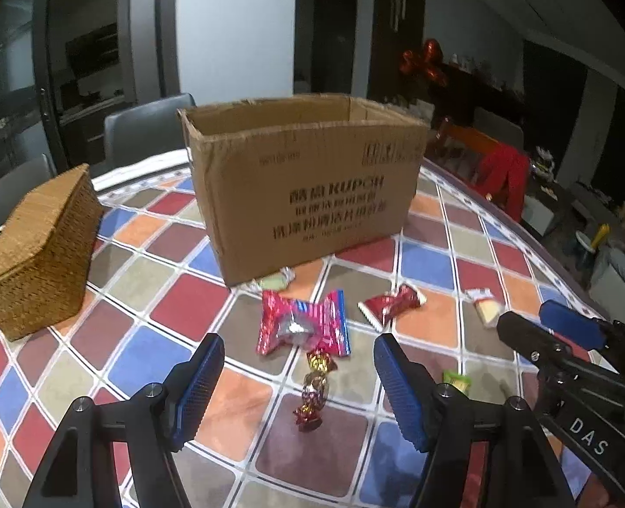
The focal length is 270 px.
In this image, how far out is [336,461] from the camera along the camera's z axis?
5.73 inches

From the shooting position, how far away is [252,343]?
0.706 feet

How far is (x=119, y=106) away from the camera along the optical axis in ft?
6.926

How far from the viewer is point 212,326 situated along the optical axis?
223mm

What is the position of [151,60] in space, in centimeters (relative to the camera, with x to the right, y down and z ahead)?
(-78.9, -99.5, 90.4)

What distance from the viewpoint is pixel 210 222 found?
0.208 metres

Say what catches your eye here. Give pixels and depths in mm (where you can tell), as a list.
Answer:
- clear-wrapped cake (486, 306)
- pink foil packet (302, 325): 202 mm
- pale green sweet (274, 282): 256 mm
- gold-and-red twisted candy (315, 392): 169 mm
- open cardboard box (302, 180): 215 mm
- dark red packet (391, 305): 233 mm

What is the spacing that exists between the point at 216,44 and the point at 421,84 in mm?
2170

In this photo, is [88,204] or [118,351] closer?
[118,351]

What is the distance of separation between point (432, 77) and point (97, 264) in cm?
282.7

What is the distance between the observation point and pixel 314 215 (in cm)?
24.7

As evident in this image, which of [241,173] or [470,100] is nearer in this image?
[241,173]

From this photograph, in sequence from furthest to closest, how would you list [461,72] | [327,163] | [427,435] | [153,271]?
[461,72] → [153,271] → [327,163] → [427,435]

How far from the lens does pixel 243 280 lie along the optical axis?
0.842ft

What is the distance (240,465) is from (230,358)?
0.297 ft

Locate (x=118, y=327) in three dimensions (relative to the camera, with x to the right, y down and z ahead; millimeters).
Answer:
(-193, 71, 208)

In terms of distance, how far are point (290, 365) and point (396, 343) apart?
0.403 feet

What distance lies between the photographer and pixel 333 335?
20.7cm
